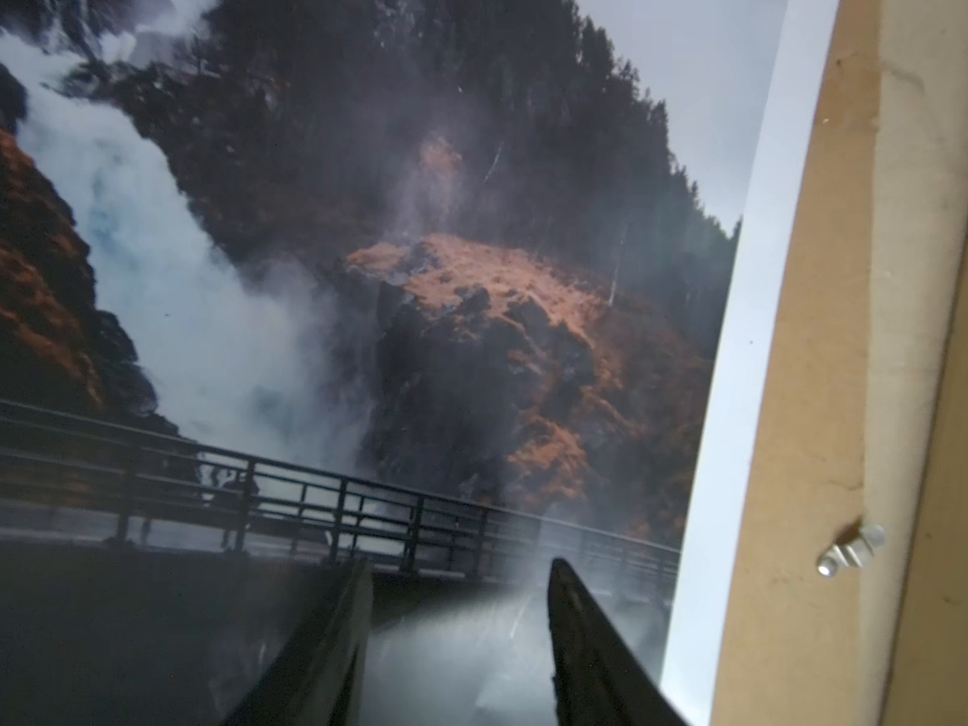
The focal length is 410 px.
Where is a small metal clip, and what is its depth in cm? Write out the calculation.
Location: (855, 553)
Edge pixels: (820, 573), (884, 533)
Size in the image = sqrt((884 - 820)^2 + (573 - 533)^2) = 75 px
Actual size ≈ 2.5 cm
Depth = focal length * actual size / size in the image = 410 * 2.5 / 75 = 13.7 cm
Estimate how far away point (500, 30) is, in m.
0.12
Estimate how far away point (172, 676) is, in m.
0.11
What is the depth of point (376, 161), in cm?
11.3
